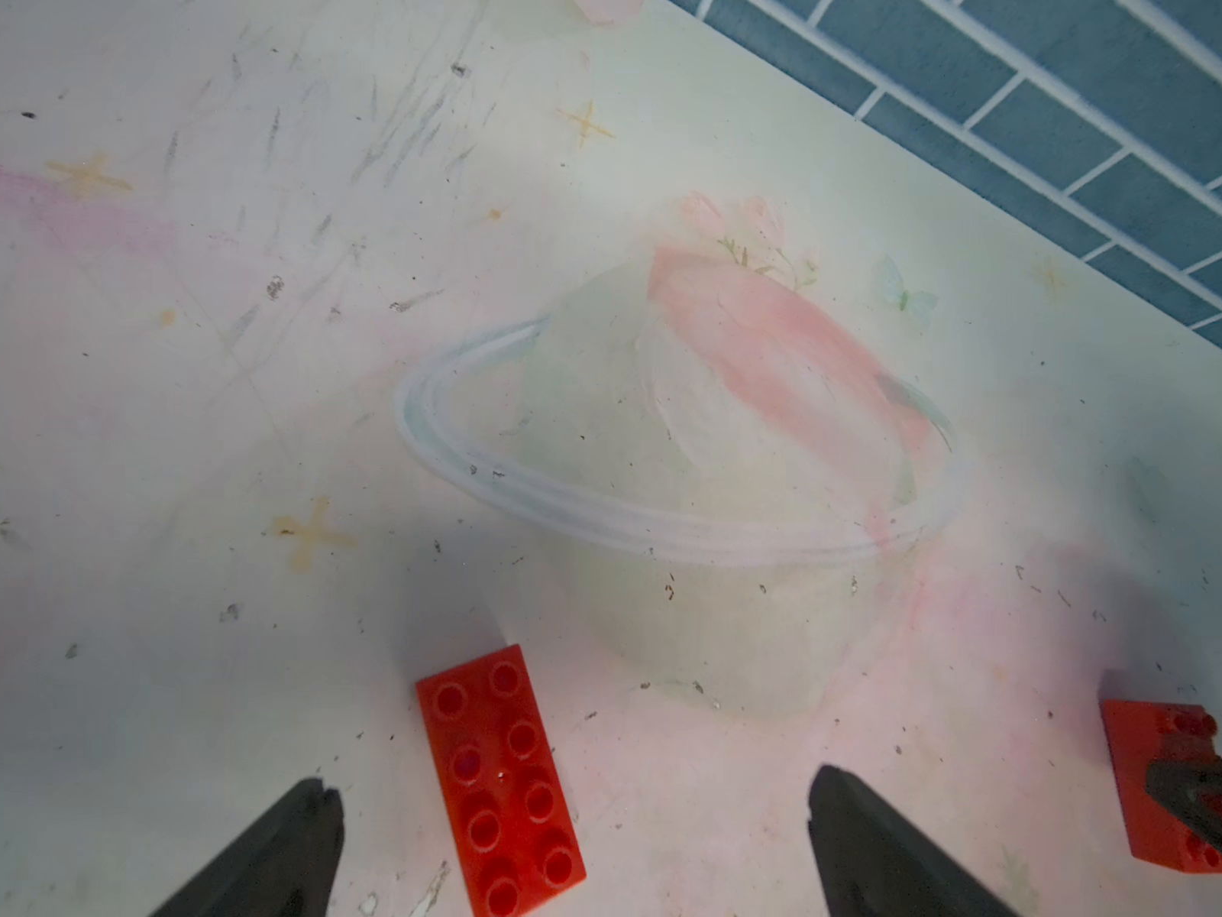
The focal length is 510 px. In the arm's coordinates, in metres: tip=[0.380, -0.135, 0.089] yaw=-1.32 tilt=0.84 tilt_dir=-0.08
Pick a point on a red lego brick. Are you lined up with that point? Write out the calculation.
Red lego brick: pixel (499, 781)
Spot straight below the gripper: (507, 744)
Offset right in the picture: about -0.001 m
Offset up in the picture: about -0.009 m
Picture right, in the arm's axes = (cos(yaw), sin(yaw)) = (cos(-1.32), sin(-1.32)) = (0.248, -0.969)
Picture up, in the arm's axes = (-sin(yaw), cos(yaw)) = (0.969, 0.248)
Move = offset right * picture right + offset up * picture up = -0.001 * (0.248, -0.969) + (-0.009) * (0.969, 0.248) = (-0.009, -0.001) m
New position = tip + move = (0.380, -0.135) + (-0.009, -0.001) = (0.371, -0.136) m
Distance to move = sqrt((-0.009)^2 + (-0.001)^2) = 0.009 m
Lined up (within 0.02 m)? 0.009 < 0.02, so yes
